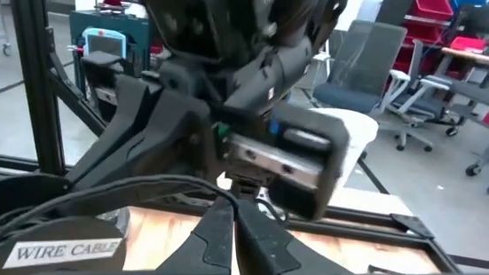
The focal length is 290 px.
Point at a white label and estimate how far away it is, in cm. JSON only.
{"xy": [32, 253], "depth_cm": 9.0}
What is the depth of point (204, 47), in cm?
14.8
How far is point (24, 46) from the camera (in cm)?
40.9
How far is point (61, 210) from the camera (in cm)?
10.8
